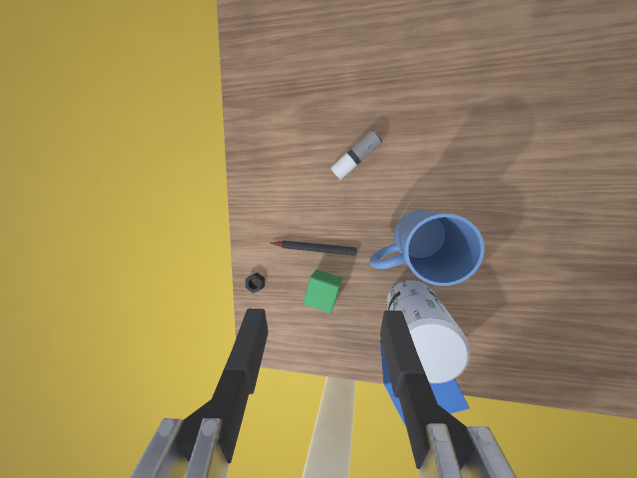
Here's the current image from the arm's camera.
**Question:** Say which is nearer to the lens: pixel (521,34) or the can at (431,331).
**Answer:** Closer: the can at (431,331)

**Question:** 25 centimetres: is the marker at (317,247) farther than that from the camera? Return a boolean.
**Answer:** True

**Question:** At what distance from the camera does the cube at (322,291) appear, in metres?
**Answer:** Roughly 0.326 metres from the viewpoint.

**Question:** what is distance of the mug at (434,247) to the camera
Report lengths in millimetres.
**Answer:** 324 millimetres.

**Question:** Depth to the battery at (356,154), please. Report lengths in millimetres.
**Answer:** Somewhere near 311 millimetres.

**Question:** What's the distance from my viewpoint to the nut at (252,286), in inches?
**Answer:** Roughly 15.1 inches.

